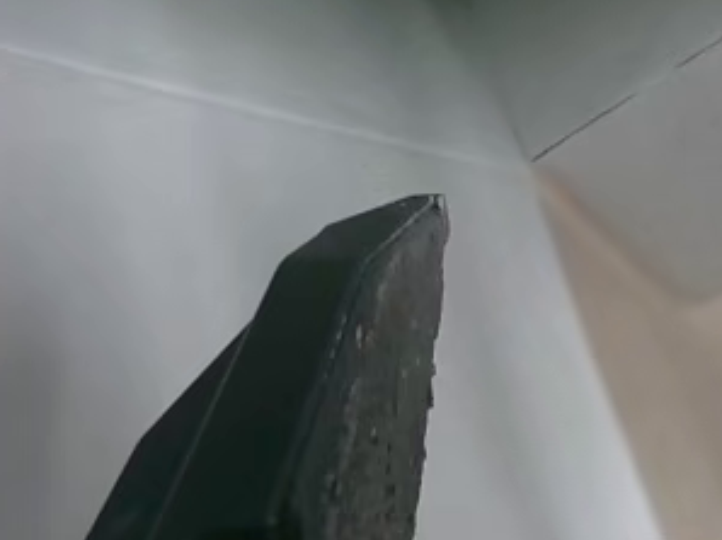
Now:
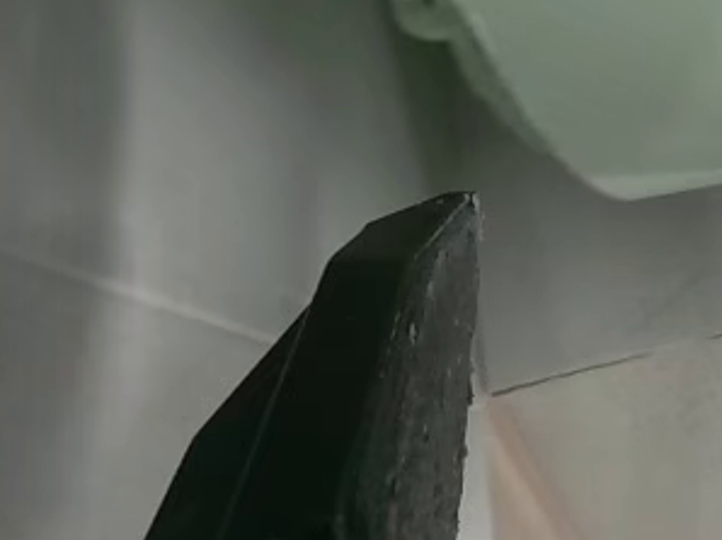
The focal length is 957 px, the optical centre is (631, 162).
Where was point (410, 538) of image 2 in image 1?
on the gripper
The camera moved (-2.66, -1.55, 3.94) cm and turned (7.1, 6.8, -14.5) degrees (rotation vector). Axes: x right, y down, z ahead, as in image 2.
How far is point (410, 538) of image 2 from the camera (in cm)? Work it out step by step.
In image 1: it moves with the camera, so can't triangulate
Depth ≈ 7.0 cm
